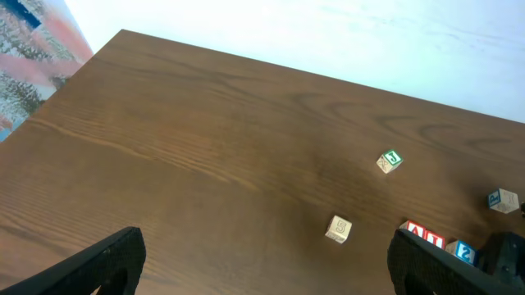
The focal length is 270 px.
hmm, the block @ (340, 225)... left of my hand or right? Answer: right
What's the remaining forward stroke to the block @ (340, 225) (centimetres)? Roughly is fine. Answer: 26
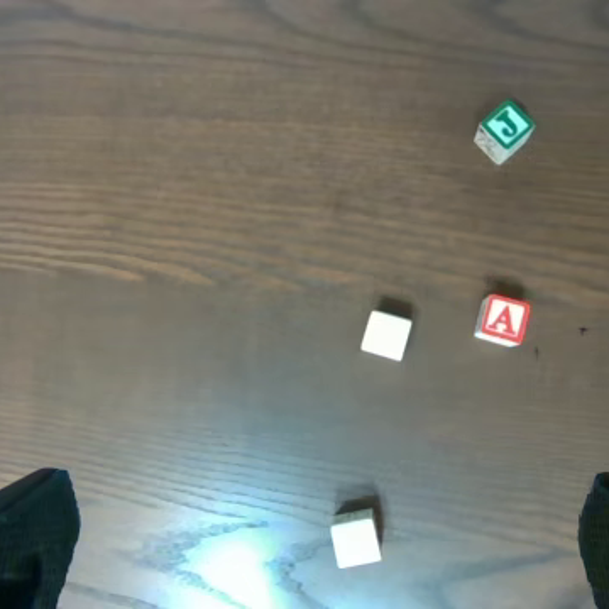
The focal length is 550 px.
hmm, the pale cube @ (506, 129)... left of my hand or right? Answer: right
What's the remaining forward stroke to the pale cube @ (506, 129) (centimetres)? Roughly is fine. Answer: 36
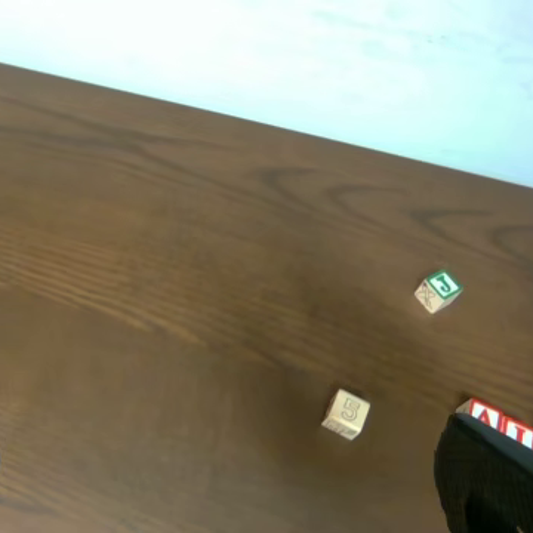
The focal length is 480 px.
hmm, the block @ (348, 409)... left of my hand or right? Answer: right
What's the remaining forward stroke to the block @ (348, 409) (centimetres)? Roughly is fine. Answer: 26
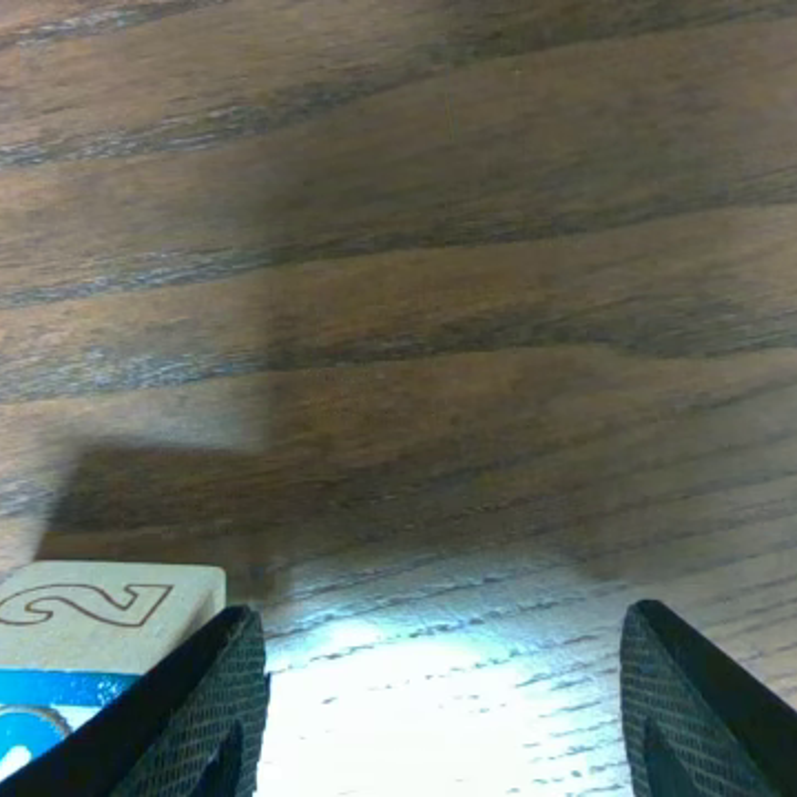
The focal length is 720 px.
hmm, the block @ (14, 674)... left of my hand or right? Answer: left
